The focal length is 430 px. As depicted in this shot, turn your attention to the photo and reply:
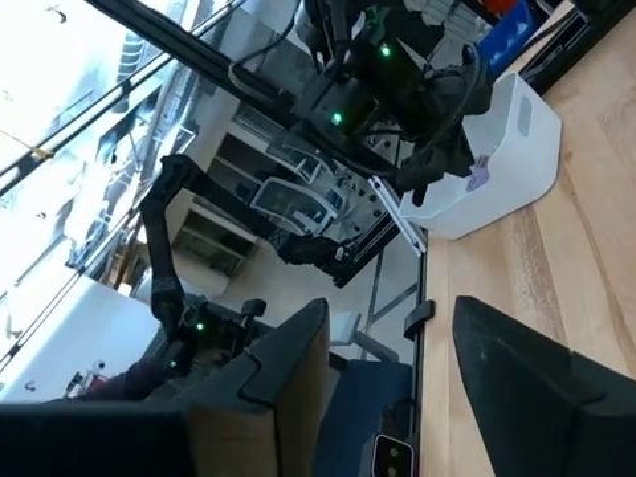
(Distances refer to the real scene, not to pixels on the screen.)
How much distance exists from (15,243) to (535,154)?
4.184m

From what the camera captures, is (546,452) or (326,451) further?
(326,451)

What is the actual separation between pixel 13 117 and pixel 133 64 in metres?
1.260

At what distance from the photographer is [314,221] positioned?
3.751 m

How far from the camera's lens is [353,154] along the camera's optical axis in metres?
0.669

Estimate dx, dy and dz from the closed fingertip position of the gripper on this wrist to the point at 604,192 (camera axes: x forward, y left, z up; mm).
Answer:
(260, -240, 61)

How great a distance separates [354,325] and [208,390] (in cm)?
111.2

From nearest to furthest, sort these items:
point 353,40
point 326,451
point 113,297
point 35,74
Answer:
1. point 353,40
2. point 326,451
3. point 35,74
4. point 113,297

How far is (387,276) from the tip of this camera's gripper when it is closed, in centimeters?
281.2

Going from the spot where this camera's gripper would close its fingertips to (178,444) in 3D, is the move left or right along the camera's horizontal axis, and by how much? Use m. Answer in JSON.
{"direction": "left", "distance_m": 0.030}

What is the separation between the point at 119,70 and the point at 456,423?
4.530 meters

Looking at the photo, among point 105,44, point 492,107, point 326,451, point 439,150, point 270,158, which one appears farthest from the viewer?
point 270,158

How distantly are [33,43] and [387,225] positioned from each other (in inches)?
135.16

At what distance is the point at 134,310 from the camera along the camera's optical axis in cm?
428.4

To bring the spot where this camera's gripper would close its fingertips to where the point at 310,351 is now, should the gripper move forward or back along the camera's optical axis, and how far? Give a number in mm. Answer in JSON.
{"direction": "back", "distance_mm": 30}

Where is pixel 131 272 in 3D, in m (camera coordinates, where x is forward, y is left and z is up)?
(4.486, 1.878, -0.345)

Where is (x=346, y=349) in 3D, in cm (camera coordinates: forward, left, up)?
(144.6, -9.9, -37.4)

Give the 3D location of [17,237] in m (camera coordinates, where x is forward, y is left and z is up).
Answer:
(3.662, 2.441, 0.004)

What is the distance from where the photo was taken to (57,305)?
4067 mm

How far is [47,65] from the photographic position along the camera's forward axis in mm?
3328

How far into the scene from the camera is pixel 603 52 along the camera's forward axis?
475mm

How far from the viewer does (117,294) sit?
4314 millimetres

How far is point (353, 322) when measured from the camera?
3.788 ft

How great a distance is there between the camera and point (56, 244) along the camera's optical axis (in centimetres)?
416.5

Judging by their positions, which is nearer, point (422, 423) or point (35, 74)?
point (422, 423)

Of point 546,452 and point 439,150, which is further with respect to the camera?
point 439,150

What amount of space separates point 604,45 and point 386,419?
0.494 metres
